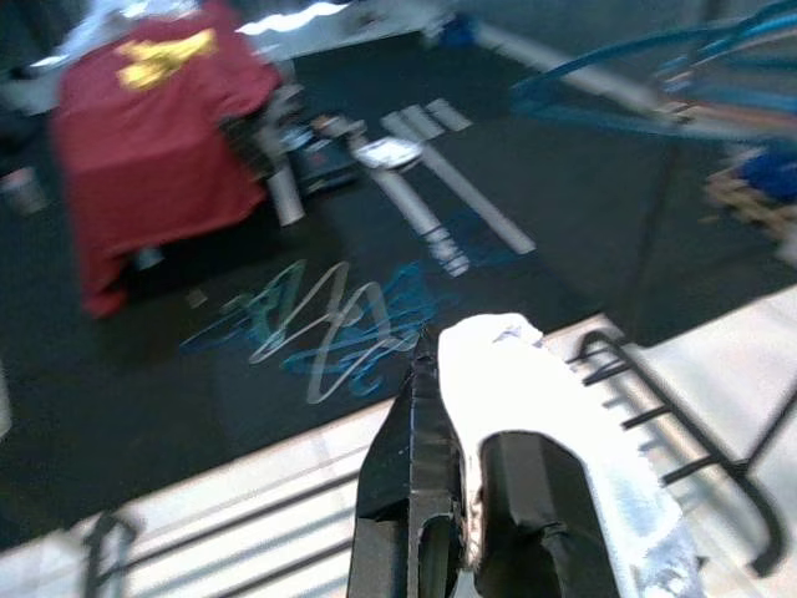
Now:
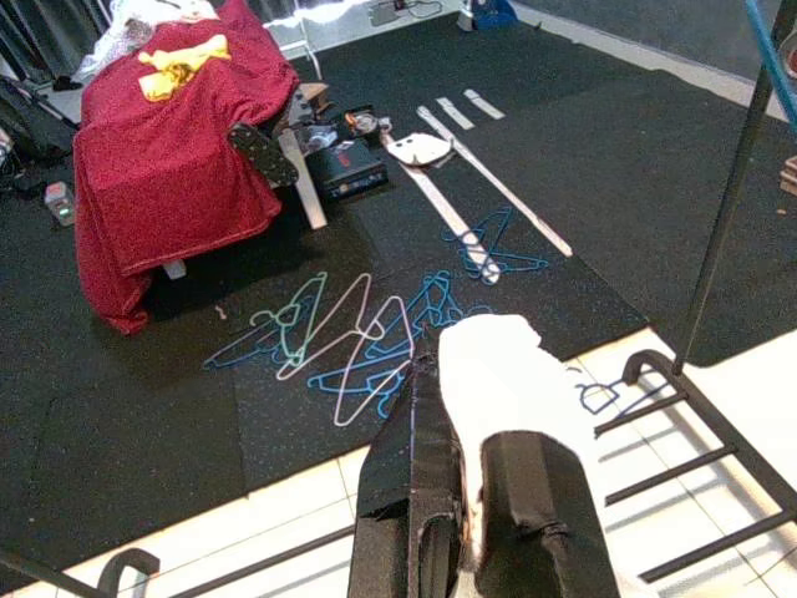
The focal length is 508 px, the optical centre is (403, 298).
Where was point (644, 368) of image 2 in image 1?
[597, 347]
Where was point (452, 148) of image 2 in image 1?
[421, 153]
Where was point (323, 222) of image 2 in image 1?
[301, 214]
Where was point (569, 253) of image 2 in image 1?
[530, 249]
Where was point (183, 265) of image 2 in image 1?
[159, 251]
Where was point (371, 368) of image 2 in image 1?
[347, 349]
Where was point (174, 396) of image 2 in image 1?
[152, 374]
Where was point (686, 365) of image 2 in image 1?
[631, 346]
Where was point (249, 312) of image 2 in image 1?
[227, 296]
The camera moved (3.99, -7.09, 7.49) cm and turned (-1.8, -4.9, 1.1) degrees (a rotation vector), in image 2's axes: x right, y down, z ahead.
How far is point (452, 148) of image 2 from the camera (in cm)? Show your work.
Match in image 1: (421, 153)
Lens distortion: small
Corrected for the turn = (421, 153) rotated by (1.8, 4.9, -1.1) degrees = (462, 134)
Disparity in y = 134 − 148 = -14 px
Pixels from centre = 134 − 298 = -164 px
Depth = (focal length × move down − pixels from centre × move ahead) / disparity = (508 × (-7.09) − (-164) × 7.49) / (-14) = (-3601.72 − (-1228.36)) / (-14) = -2373.36 / (-14) = 169.5 cm
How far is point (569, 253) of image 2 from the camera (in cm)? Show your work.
Match in image 1: (530, 249)
Lens distortion: small
Corrected for the turn = (530, 249) rotated by (1.8, 4.9, -1.1) degrees = (577, 228)
Disparity in y = 228 − 253 = -25 px
Pixels from centre = 228 − 298 = -70 px
Depth = (focal length × move down − pixels from centre × move ahead) / disparity = (508 × (-7.09) − (-70) × 7.49) / (-25) = (-3601.72 − (-524.3)) / (-25) = -3077.42 / (-25) = 123.1 cm
